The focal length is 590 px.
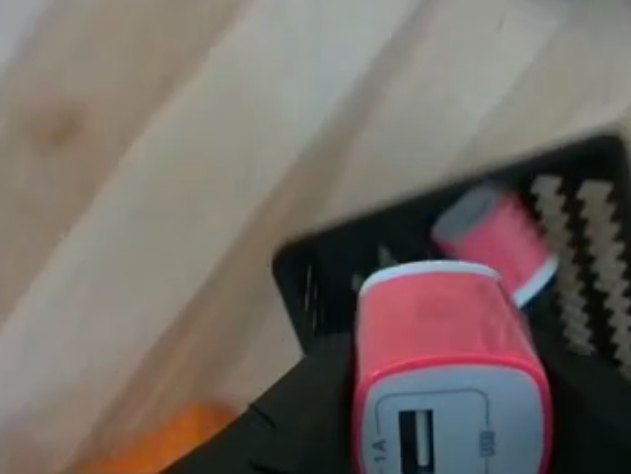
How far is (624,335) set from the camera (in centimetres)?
19.5

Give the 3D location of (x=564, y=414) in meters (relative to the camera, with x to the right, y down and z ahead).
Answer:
(0.035, 0.025, 0.080)

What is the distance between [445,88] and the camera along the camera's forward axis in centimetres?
21.2

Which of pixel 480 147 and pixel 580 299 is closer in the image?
pixel 580 299

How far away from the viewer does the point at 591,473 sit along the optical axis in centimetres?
7.2

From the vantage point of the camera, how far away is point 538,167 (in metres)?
0.18

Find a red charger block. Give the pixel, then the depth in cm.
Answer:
(445, 390), 7.9 cm

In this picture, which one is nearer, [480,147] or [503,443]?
[503,443]

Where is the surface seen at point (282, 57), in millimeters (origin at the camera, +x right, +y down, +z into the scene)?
(-10, -60, 203)

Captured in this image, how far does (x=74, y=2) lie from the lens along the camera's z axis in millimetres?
191

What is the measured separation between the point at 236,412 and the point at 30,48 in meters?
0.14

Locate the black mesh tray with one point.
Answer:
(591, 290)

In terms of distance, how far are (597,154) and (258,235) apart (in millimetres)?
116

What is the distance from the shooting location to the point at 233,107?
205mm

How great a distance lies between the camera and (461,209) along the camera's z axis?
7.34 inches

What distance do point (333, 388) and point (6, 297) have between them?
16.5 centimetres

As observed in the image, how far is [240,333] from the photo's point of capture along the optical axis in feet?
0.73

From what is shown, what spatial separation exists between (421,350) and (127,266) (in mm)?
152

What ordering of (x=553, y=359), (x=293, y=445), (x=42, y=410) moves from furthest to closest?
1. (x=42, y=410)
2. (x=553, y=359)
3. (x=293, y=445)
